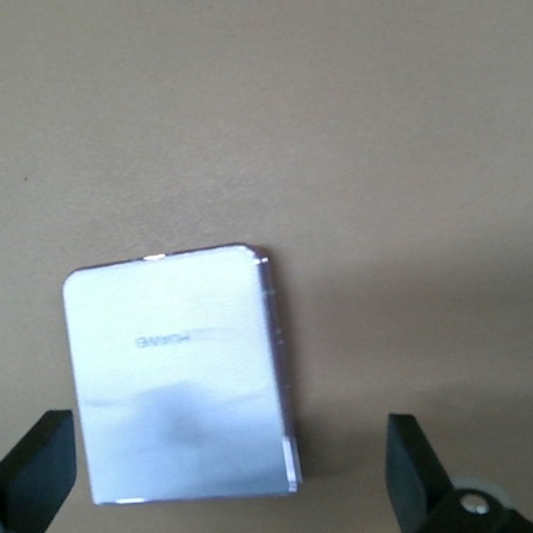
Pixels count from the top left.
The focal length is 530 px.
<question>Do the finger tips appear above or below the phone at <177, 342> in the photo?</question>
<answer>below</answer>
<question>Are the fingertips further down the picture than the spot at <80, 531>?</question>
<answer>no</answer>
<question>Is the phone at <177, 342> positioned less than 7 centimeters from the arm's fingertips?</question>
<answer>yes</answer>
